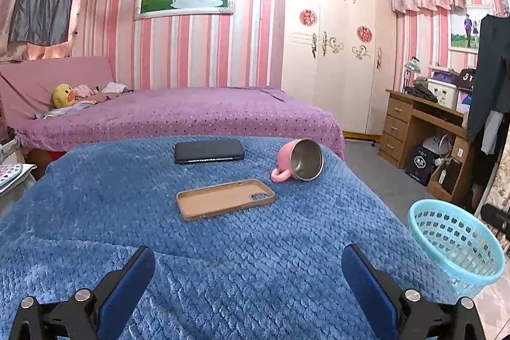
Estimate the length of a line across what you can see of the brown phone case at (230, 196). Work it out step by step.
True span ~ 15.1 cm
Edge pixels: (179, 207), (271, 189)
Apparent span = sqrt((271 - 179)**2 + (207 - 189)**2) = 94 px
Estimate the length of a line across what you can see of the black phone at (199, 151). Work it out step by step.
True span ~ 15.4 cm
Edge pixels: (174, 153), (243, 148)
Apparent span = sqrt((243 - 174)**2 + (153 - 148)**2) = 69 px
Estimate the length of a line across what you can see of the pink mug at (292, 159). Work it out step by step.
True span ~ 9.3 cm
Edge pixels: (276, 161), (323, 158)
Apparent span = sqrt((323 - 276)**2 + (161 - 158)**2) = 47 px
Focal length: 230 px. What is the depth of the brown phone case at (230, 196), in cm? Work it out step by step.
Distance = focal length * true span / apparent span = 230 * 15.1 / 94 = 36.9 cm
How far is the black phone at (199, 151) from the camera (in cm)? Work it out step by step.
Distance = focal length * true span / apparent span = 230 * 15.4 / 69 = 51.3 cm
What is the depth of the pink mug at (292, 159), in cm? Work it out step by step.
Distance = focal length * true span / apparent span = 230 * 9.3 / 47 = 45.5 cm
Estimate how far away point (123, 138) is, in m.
1.046
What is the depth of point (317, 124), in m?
1.128
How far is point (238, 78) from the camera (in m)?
2.793
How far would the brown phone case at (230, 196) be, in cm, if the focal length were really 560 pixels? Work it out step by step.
Distance = focal length * true span / apparent span = 560 * 15.1 / 94 = 90.0 cm
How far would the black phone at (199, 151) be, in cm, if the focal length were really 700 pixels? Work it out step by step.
Distance = focal length * true span / apparent span = 700 * 15.4 / 69 = 156.2 cm
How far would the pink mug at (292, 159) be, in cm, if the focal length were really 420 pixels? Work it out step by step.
Distance = focal length * true span / apparent span = 420 * 9.3 / 47 = 83.1 cm
